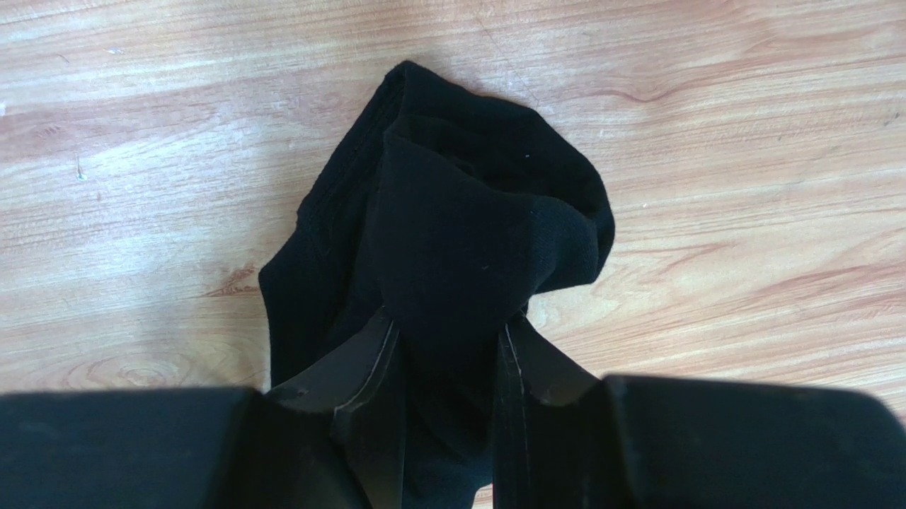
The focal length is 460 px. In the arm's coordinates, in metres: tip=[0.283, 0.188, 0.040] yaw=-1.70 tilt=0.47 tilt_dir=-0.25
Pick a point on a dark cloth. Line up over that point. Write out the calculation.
Dark cloth: pixel (454, 223)
Spot straight below the gripper: (445, 305)
Gap right in the picture ≈ 0.003 m
Gap up in the picture ≈ 0.033 m
Picture right, in the arm's axes = (cos(yaw), sin(yaw)) = (cos(-1.70), sin(-1.70)) = (-0.129, -0.992)
Picture up, in the arm's axes = (-sin(yaw), cos(yaw)) = (0.992, -0.129)
Move = gap right * picture right + gap up * picture up = 0.003 * (-0.129, -0.992) + 0.033 * (0.992, -0.129) = (0.032, -0.007) m
New position = tip + move = (0.283, 0.188) + (0.032, -0.007) = (0.315, 0.181) m
Length of the move = sqrt(0.032^2 + (-0.007)^2) = 0.033 m
Lined up to begin with (within 0.02 m)? 0.033 >= 0.02, so no
